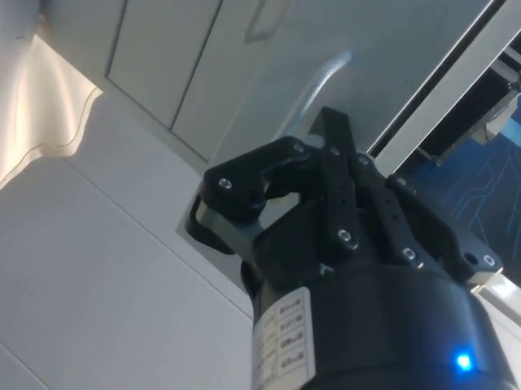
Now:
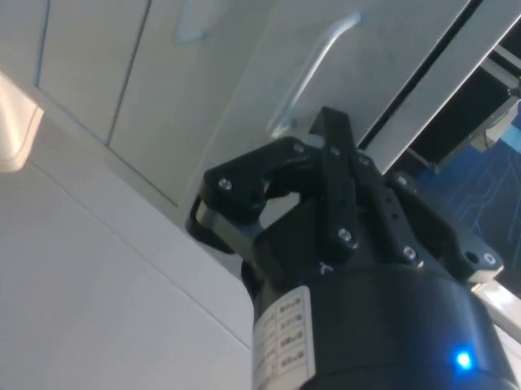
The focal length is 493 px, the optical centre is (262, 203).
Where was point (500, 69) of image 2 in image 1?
[501, 64]
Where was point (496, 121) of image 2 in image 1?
[497, 115]
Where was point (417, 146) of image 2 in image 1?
hidden
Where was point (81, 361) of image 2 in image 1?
[106, 339]
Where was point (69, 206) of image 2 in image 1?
[92, 194]
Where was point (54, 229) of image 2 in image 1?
[78, 216]
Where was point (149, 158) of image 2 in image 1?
[208, 139]
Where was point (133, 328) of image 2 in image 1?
[155, 309]
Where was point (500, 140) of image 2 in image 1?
[499, 133]
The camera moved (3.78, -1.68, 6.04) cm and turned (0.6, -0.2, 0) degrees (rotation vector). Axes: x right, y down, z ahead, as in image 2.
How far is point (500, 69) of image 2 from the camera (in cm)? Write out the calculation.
In image 1: (501, 64)
Lens distortion: small
Corrected for the turn = (501, 64) rotated by (-0.6, 0.2, 0) degrees = (502, 69)
Disparity in x = 502 − 500 = 2 px, too small to triangulate
Depth by eye ≈ 202.4 cm
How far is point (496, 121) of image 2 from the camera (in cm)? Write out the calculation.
In image 1: (497, 115)
Lens distortion: small
Corrected for the turn = (497, 115) rotated by (-0.6, 0.2, 0) degrees = (499, 120)
Disparity in x = 499 − 496 = 3 px, too small to triangulate
Depth by eye ≈ 220.8 cm
